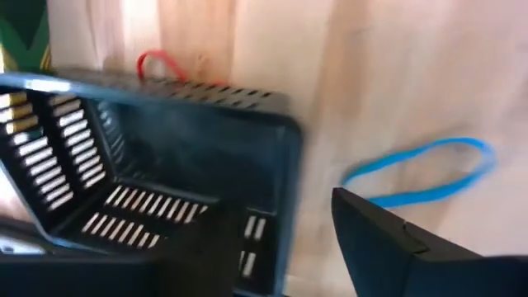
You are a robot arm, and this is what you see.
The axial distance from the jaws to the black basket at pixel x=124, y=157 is 3 in.
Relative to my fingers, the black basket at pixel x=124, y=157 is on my left.
